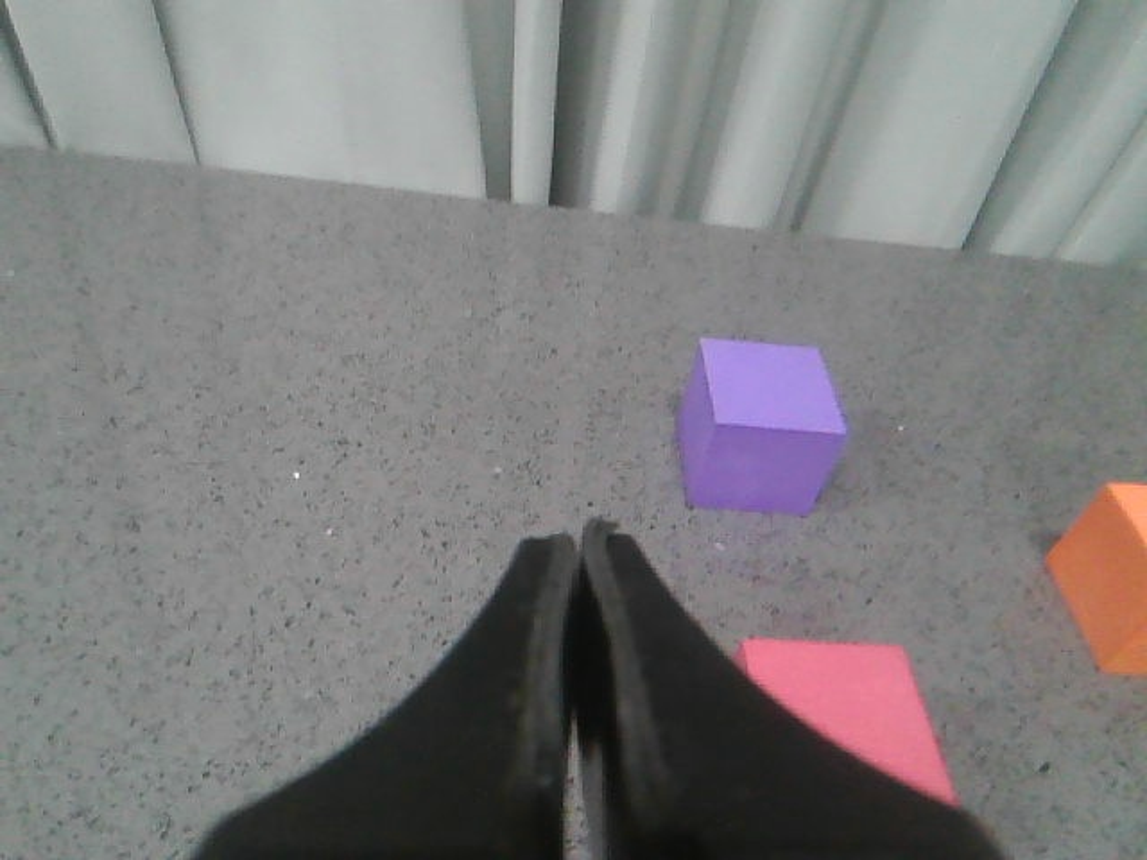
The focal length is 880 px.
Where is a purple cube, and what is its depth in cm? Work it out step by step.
Pixel: (762, 430)
Edge pixels: (755, 509), (768, 344)
Size in the image = sqrt((768 - 755)^2 + (509 - 344)^2) = 166 px
Real size: about 8.1 cm
Distance = focal length * real size / size in the image = 880 * 8.1 / 166 = 42.9 cm
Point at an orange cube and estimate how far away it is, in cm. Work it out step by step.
Pixel: (1097, 563)
Edge pixels: (1096, 495), (1096, 663)
Size in the image = 663 - 495 = 168 px
Real size: about 7.5 cm
Distance = focal length * real size / size in the image = 880 * 7.5 / 168 = 39.3 cm
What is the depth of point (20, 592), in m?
0.357
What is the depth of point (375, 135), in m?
0.594
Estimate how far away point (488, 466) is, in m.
0.436
